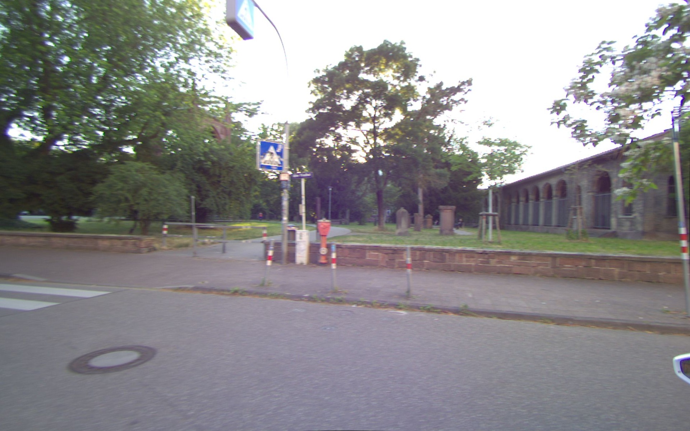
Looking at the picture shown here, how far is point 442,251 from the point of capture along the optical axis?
9.38 metres

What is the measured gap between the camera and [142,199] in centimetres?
1300

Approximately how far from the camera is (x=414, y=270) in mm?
8909

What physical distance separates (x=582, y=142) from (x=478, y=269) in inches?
147

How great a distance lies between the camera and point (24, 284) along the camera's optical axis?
7.44 metres

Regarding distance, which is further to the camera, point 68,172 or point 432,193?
point 432,193

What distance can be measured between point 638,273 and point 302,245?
834cm

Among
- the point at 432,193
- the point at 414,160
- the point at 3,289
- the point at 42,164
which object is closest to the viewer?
the point at 3,289

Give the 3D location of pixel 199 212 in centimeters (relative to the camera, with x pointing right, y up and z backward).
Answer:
(-1024, 40, -2448)

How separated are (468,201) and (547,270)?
38419mm

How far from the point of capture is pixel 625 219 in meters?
22.3

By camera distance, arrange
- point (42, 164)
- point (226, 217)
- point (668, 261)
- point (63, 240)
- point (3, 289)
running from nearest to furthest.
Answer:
1. point (3, 289)
2. point (668, 261)
3. point (63, 240)
4. point (42, 164)
5. point (226, 217)

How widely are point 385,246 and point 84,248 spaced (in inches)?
402

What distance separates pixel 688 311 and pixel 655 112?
10.9 ft

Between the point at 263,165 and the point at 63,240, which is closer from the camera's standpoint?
the point at 263,165

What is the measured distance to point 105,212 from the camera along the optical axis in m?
13.3

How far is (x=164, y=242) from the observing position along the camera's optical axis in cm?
1346

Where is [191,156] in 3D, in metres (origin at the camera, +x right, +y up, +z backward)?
(-9.06, 3.42, -20.47)

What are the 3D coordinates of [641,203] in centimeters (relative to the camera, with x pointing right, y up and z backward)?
(1740, 82, -2096)

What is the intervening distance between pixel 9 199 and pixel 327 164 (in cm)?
1741

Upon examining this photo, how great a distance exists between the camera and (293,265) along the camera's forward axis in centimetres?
962

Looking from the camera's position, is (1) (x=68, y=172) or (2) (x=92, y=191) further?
(1) (x=68, y=172)

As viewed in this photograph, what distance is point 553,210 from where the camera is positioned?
3296cm
